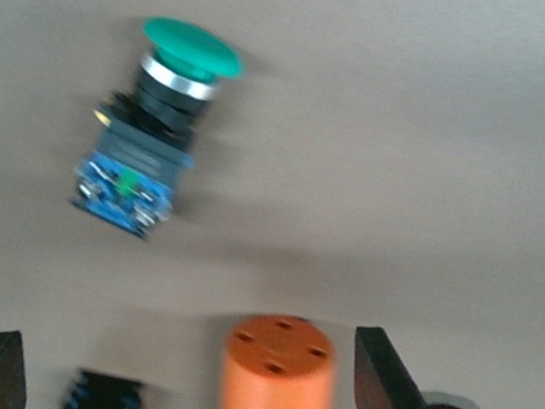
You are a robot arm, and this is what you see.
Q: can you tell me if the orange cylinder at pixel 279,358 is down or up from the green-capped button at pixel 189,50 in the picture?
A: down
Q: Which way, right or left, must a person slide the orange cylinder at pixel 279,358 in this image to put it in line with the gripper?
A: left
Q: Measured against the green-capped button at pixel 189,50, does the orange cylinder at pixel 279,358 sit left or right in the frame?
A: right
